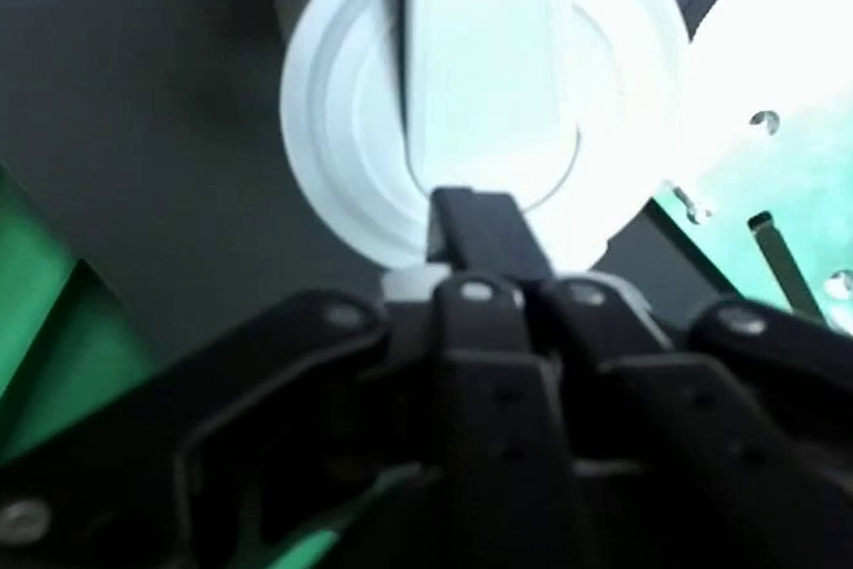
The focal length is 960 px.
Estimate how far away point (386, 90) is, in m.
0.191
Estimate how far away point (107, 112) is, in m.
0.456
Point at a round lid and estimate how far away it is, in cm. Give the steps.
Location: (483, 80)
Edges: (284, 71), (680, 79)
Span in pixels = √((680 - 284)² + (79 - 71)²) = 396 px
True span ≈ 8.2 cm
Distance = focal length · true span / span in pixels = 960 · 8.2 / 396 = 19.9 cm
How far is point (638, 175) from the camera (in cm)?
20.6
